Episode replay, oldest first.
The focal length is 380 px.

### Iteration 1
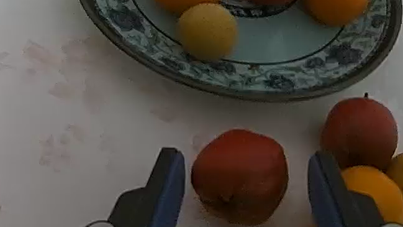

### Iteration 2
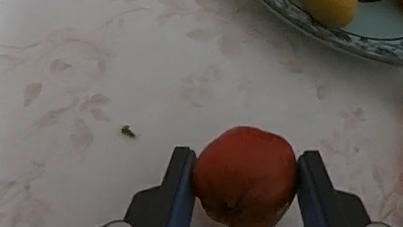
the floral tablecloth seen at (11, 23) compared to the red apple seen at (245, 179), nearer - the red apple
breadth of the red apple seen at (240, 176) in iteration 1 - 3.2 cm
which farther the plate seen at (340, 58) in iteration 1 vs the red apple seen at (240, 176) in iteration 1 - the plate
